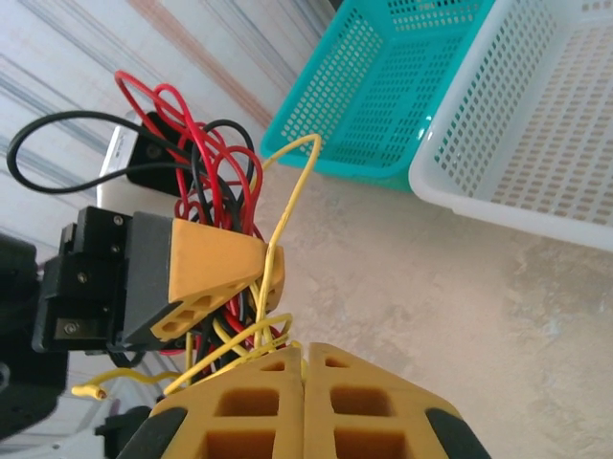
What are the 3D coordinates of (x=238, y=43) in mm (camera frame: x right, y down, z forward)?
(-124, -345, 704)

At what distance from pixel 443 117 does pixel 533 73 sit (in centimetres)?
16.0

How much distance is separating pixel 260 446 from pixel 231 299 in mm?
107

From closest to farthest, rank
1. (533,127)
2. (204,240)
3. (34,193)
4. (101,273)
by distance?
(204,240), (101,273), (533,127), (34,193)

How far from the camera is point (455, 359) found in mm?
376

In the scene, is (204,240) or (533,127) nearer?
(204,240)

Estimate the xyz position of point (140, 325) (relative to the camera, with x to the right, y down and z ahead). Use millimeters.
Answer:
(-68, 41, 156)

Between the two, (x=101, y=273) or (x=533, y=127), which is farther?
(x=533, y=127)

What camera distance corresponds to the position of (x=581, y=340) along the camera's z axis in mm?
322

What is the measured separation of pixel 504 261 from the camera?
389mm

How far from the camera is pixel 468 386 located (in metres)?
0.358

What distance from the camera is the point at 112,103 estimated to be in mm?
600

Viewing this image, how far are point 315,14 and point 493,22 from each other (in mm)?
476

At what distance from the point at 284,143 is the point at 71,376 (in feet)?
1.861

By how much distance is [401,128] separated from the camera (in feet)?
1.805

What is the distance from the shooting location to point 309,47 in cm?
80.8

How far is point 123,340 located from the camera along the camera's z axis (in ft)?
0.533
